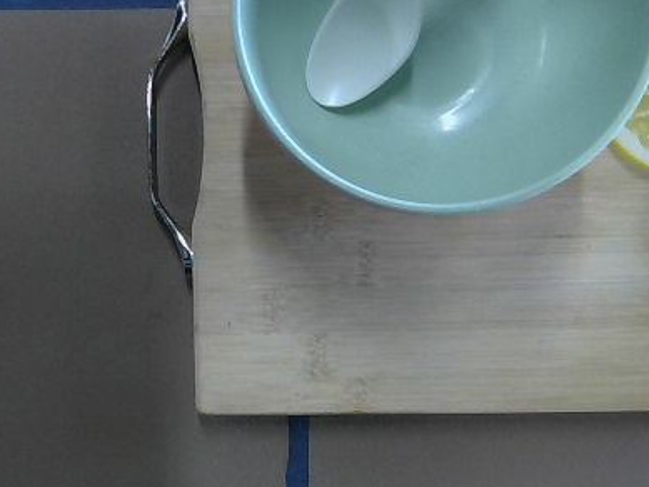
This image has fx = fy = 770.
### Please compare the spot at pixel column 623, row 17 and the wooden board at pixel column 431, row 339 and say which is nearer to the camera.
The spot at pixel column 623, row 17.

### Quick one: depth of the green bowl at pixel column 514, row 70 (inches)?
11.6 in.

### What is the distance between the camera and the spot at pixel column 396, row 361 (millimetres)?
324 mm.

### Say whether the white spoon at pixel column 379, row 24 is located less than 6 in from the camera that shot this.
No.

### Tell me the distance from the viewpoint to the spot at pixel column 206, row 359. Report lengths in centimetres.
31.9 cm.

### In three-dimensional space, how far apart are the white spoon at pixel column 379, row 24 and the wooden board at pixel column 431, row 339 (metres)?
0.128 m.

